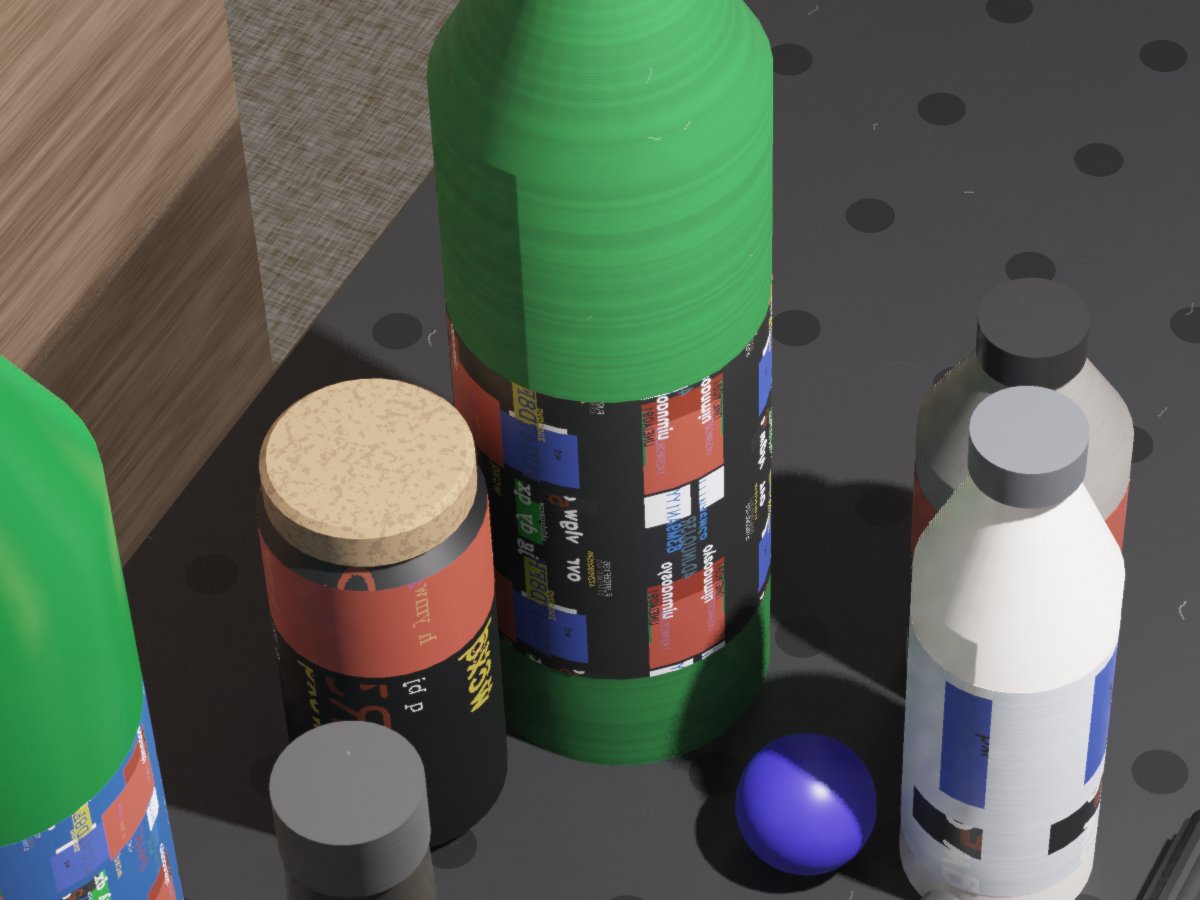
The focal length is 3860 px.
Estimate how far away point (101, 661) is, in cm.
90.2
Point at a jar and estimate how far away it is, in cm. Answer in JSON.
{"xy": [387, 583], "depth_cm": 101.0}
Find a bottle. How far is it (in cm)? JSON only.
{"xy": [1011, 663], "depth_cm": 99.2}
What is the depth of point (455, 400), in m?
1.05
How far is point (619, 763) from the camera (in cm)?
112.0
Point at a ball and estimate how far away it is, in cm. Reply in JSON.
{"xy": [806, 804], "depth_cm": 106.5}
